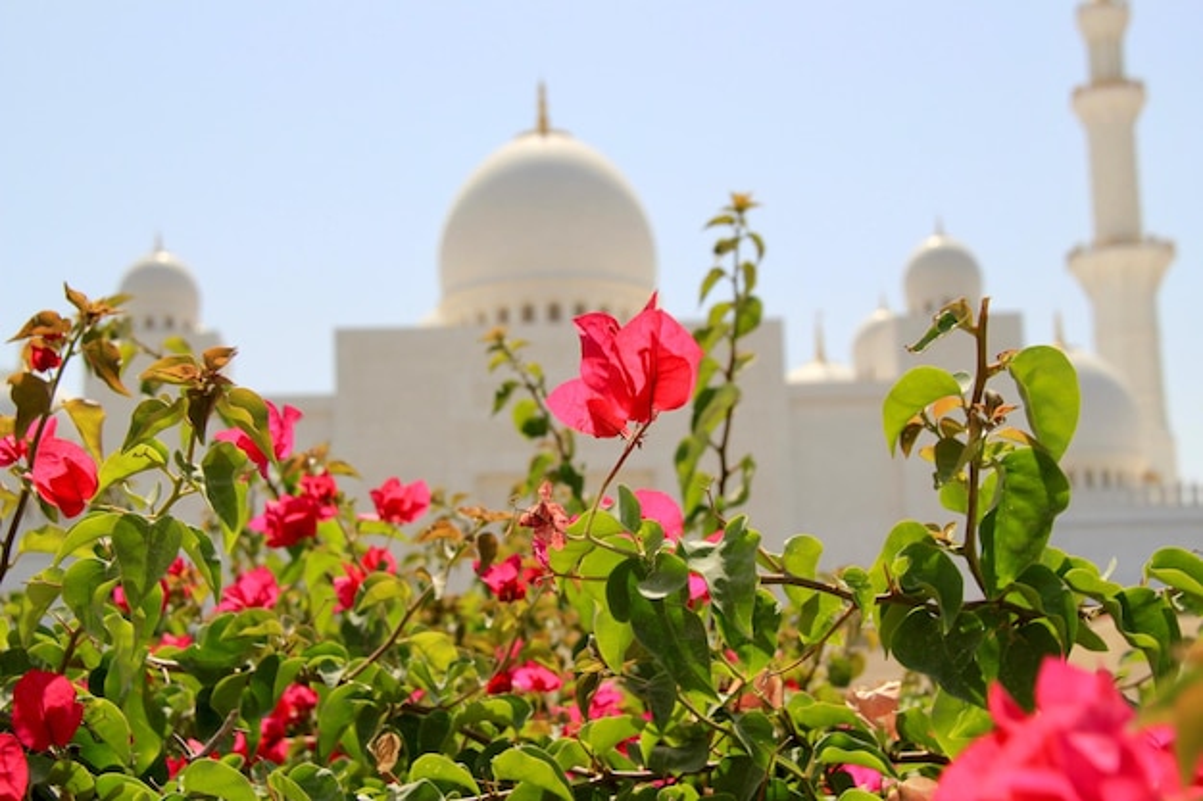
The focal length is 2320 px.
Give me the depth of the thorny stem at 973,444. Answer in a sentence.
The estimated depth of the thorny stem at 973,444 from the camera is 0.959 m.
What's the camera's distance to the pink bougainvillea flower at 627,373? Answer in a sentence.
The depth of the pink bougainvillea flower at 627,373 is 0.977 m.
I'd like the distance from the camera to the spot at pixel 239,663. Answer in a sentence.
The spot at pixel 239,663 is at a depth of 1.238 m.
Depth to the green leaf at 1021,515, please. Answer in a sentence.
The z-distance from the camera to the green leaf at 1021,515 is 0.975 m.
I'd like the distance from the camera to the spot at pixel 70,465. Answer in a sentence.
The depth at the spot at pixel 70,465 is 1.126 m.
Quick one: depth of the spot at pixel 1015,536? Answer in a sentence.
The spot at pixel 1015,536 lies at roughly 0.973 m from the camera.
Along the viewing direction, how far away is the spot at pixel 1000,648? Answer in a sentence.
The distance between the lens and the spot at pixel 1000,648 is 0.969 m.
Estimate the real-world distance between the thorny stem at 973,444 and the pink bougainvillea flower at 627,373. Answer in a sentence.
The Euclidean distance from the thorny stem at 973,444 to the pink bougainvillea flower at 627,373 measures 0.147 m.
